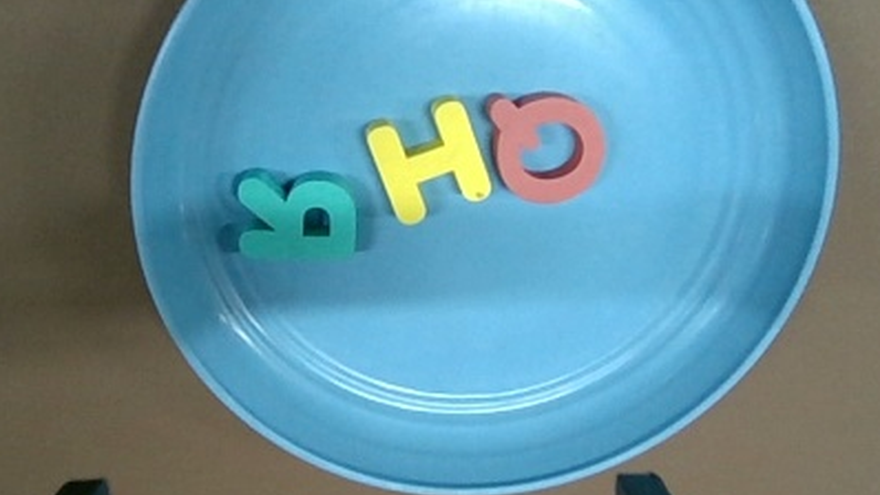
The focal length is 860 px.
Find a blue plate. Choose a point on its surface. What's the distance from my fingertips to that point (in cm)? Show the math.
Where the fingertips would meet: pixel (366, 487), depth ≈ 16.4 cm
Blue plate: pixel (717, 40), depth ≈ 24.5 cm
Forward = object depth - fingertip depth = 24.5 - 16.4 = 8.1 cm
Right of the fingertips ≈ 9.5 cm
Down from the fingertips ≈ -9.8 cm
Straight-line distance = √(forward² + right² + down²) = √(8.1² + 9.5² + (-9.8)²) = 15.9 cm
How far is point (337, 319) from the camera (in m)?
0.267
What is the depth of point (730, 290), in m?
0.267
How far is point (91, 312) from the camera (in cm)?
26.5
